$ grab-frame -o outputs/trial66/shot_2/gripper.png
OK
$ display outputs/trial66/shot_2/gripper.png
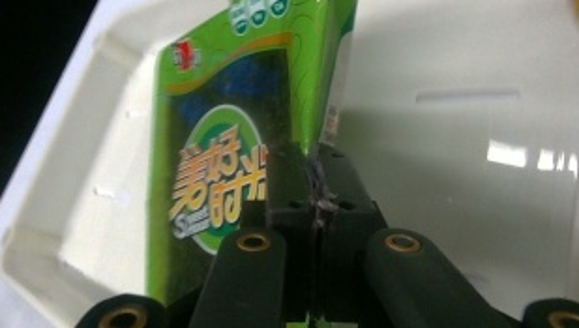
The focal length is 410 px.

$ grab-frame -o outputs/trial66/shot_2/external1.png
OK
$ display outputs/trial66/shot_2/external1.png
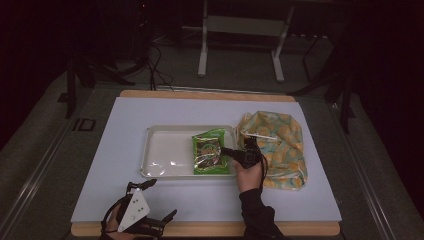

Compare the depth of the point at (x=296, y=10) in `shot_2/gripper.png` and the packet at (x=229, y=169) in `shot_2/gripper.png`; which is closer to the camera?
The point at (x=296, y=10) in `shot_2/gripper.png`
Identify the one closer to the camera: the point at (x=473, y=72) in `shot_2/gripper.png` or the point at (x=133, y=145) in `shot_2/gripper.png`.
The point at (x=473, y=72) in `shot_2/gripper.png`
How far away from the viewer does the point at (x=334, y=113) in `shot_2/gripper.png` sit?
10.9 cm
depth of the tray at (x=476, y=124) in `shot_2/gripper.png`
14.5 cm
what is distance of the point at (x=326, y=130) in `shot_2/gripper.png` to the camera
10.8 cm
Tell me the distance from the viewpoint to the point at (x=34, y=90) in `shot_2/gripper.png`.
54.7 cm
